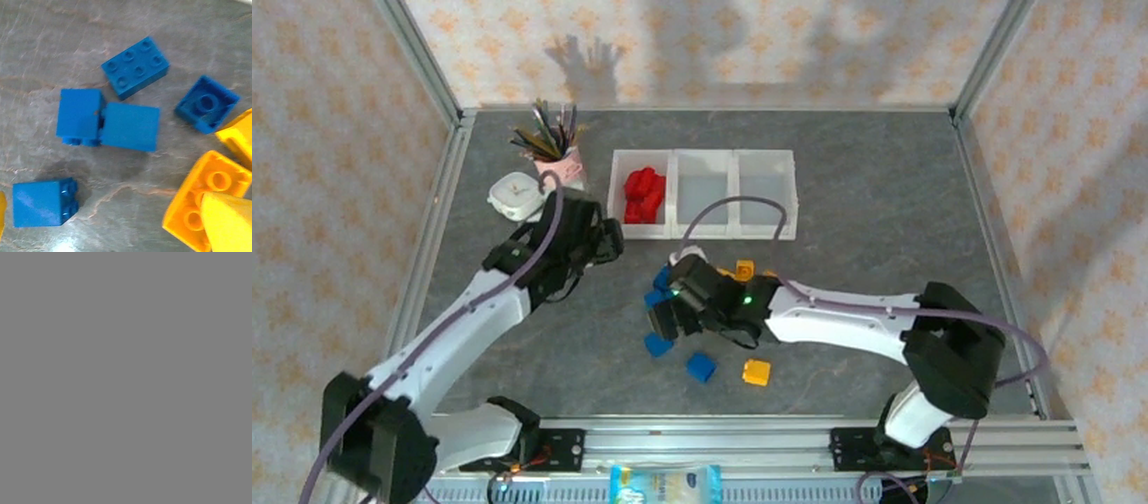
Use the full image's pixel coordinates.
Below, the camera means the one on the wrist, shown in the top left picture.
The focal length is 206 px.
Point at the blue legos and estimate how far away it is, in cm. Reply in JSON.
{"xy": [135, 65], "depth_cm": 16.7}
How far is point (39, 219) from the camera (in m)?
0.148
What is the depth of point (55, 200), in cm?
14.8
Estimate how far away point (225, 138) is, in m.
0.156
